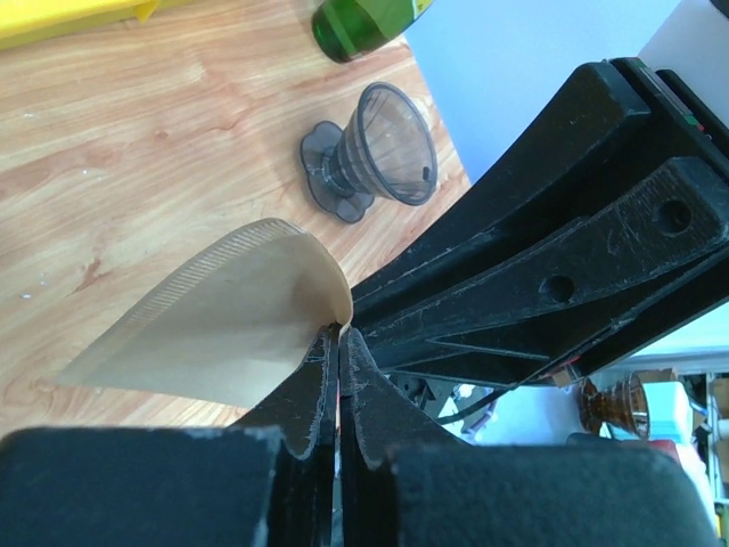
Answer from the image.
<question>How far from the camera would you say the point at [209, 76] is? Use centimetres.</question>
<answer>Approximately 37.5 cm</answer>
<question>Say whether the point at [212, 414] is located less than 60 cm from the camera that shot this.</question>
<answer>Yes</answer>
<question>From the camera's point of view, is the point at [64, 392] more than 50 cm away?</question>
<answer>No</answer>
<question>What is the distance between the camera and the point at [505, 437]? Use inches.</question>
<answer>Approximately 23.8 in</answer>
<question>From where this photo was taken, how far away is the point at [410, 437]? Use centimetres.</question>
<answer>Approximately 7.5 cm</answer>
